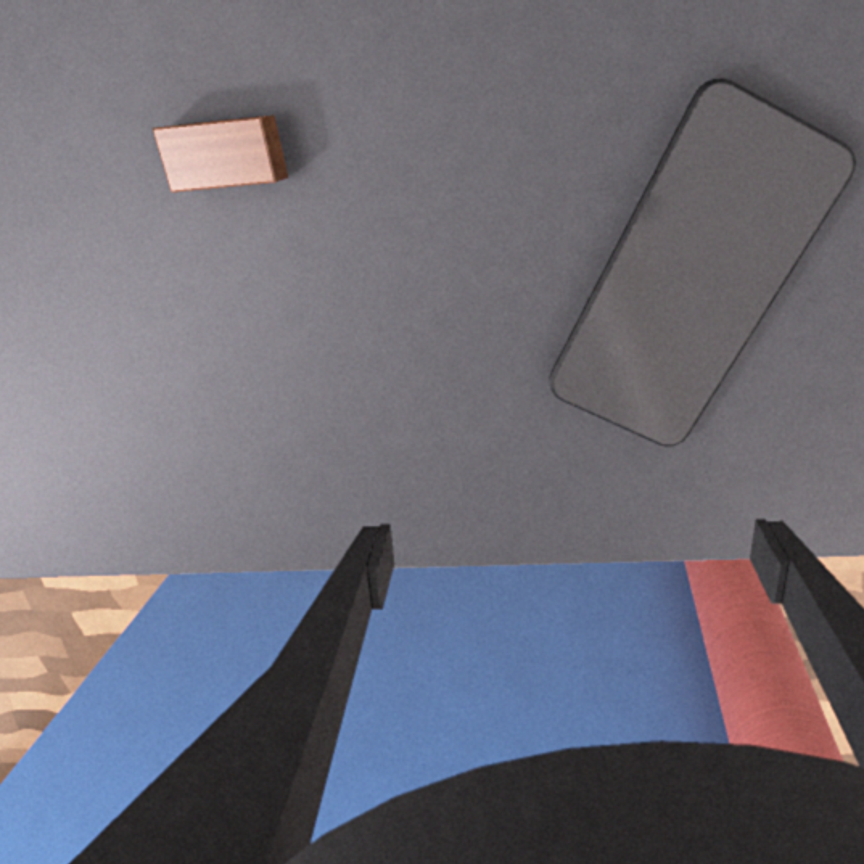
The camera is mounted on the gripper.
I need to center on the phone. Shift left or right?
a) right
b) left
a
Is the target, the block, left or right of where the fingers are?
a) left
b) right
a
Which way is the point at <359, 234> from the gripper, left or right?
a) left
b) right
a
